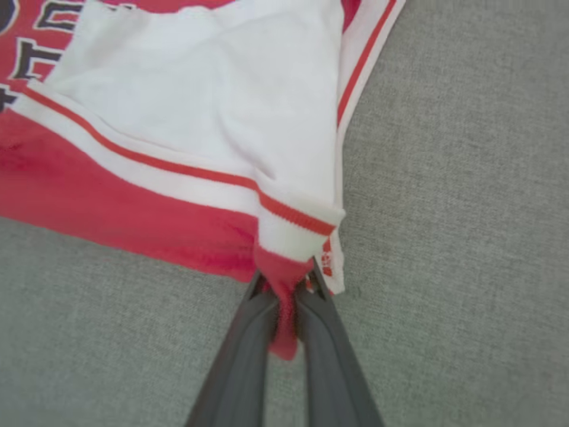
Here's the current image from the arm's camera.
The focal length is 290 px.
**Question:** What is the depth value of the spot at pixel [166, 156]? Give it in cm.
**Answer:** 12.8 cm

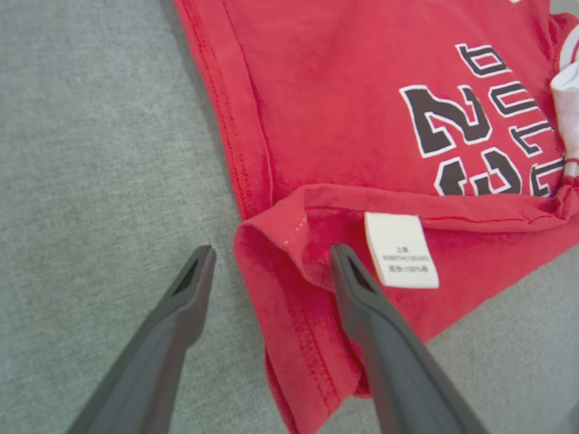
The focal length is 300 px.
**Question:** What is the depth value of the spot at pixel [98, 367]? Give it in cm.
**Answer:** 9.3 cm

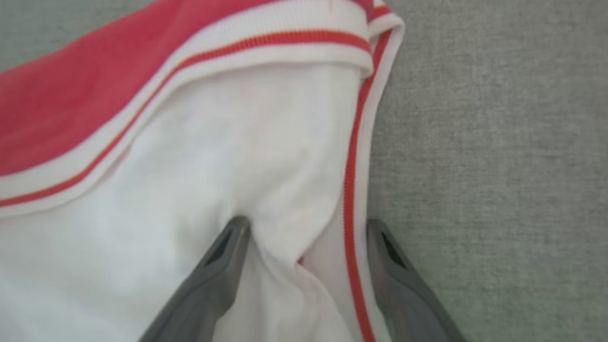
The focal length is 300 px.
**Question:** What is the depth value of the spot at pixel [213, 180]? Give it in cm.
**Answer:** 10.5 cm

